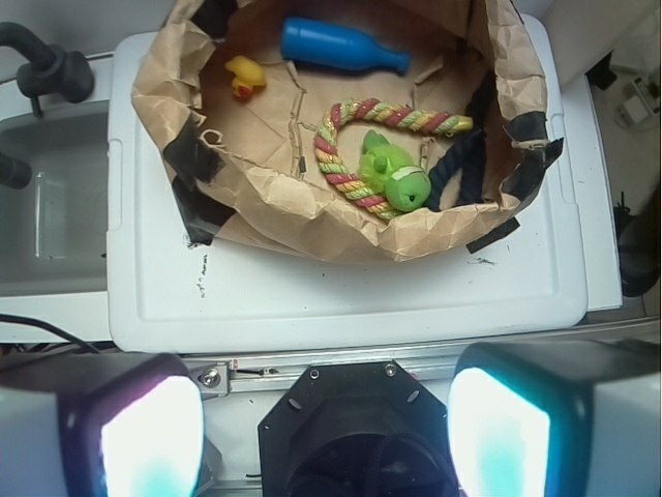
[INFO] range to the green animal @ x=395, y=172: 27.9 cm.
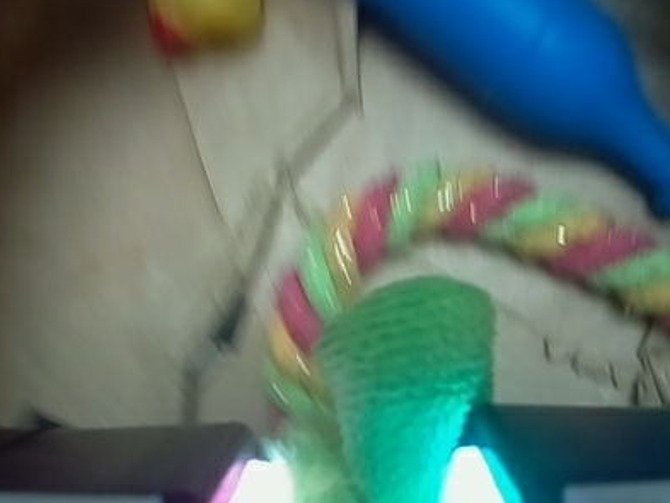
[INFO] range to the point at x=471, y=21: 12.8 cm.
